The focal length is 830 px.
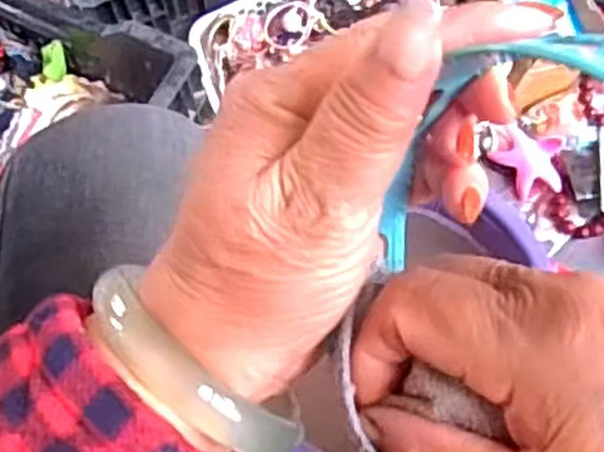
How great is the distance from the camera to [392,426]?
0.229 m

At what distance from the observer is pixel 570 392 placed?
0.194m

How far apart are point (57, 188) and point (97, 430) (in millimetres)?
176

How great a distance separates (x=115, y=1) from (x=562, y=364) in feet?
2.264

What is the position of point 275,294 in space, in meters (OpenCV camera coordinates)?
(-0.007, 0.017, 0.209)

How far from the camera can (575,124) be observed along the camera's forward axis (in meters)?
0.871

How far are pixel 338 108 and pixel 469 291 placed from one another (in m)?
0.057

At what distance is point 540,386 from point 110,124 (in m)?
0.245

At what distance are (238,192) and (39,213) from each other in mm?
186

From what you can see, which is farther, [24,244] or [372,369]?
[24,244]

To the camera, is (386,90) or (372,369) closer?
(386,90)

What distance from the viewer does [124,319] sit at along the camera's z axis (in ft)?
0.758

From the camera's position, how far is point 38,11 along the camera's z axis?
72.4 centimetres

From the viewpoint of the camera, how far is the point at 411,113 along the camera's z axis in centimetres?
19.3

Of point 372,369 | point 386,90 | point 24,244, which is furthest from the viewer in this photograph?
point 24,244

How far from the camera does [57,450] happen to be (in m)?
0.215

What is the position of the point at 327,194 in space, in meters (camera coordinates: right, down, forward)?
(0.006, -0.008, 0.201)

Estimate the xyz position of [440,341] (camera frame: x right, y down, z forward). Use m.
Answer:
(0.034, 0.028, 0.210)

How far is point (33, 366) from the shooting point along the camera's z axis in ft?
0.739

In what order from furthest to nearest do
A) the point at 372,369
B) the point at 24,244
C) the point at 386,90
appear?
the point at 24,244 → the point at 372,369 → the point at 386,90

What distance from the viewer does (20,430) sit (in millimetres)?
218

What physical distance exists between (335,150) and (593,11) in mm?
720
